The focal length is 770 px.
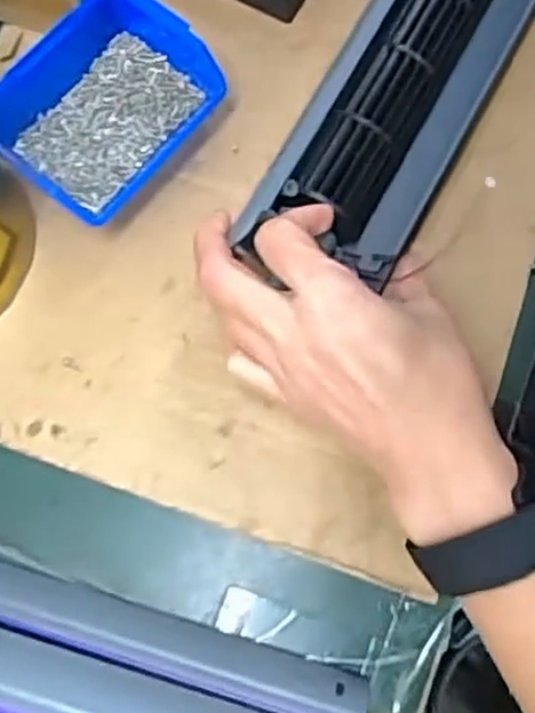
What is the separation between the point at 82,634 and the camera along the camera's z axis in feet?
1.150

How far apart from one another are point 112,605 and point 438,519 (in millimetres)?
164

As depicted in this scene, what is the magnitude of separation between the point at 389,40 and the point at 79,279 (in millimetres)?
198

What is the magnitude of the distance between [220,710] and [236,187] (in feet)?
0.830

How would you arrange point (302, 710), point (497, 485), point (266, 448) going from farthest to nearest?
point (266, 448) → point (302, 710) → point (497, 485)

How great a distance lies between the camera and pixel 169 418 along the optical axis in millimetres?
387

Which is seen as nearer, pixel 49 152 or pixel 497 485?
pixel 497 485

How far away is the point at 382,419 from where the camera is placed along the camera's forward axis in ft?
0.978

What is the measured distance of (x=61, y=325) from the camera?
399 mm

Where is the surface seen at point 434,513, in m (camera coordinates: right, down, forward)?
(0.063, 0.059, 0.292)

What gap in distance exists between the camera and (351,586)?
36.5cm

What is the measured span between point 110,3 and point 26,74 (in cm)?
5.8

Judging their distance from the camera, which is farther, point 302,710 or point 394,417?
point 302,710

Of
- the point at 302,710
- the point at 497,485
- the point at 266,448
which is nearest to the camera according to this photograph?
the point at 497,485

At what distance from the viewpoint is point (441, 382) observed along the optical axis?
293 mm

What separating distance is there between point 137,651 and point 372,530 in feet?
0.383

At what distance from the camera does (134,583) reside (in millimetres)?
377

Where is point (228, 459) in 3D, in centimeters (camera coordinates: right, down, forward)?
(-1.9, 5.0, 38.1)

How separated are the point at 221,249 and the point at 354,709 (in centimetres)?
20.4

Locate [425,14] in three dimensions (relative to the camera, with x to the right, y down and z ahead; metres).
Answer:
(0.078, -0.168, 0.362)

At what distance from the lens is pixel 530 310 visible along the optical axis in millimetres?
390

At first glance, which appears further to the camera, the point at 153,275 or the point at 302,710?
the point at 153,275

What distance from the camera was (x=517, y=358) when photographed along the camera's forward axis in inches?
15.28
